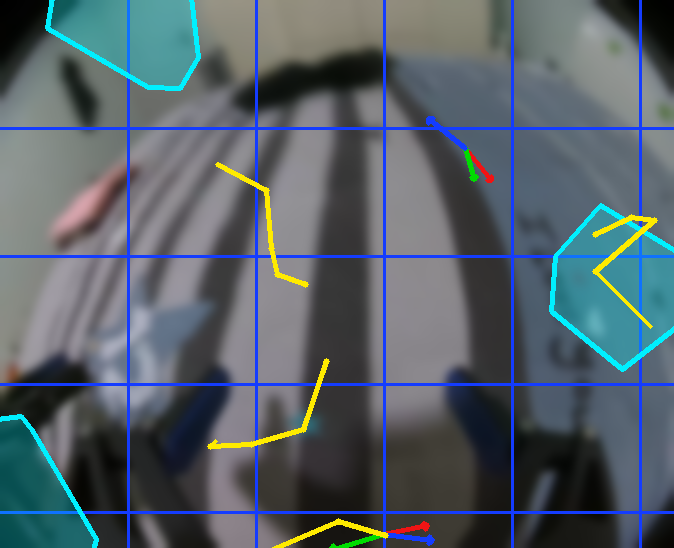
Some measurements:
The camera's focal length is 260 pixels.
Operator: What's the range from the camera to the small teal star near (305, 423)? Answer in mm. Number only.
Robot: 136
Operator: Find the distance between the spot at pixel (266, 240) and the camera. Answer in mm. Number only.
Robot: 215
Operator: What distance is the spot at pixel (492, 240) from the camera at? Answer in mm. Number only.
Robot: 176
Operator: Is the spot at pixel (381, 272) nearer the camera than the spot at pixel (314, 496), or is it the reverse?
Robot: spot at pixel (314, 496)
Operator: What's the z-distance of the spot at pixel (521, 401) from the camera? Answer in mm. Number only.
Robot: 116
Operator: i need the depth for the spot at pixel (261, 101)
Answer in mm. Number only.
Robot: 407
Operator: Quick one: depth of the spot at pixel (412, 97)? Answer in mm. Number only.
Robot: 361
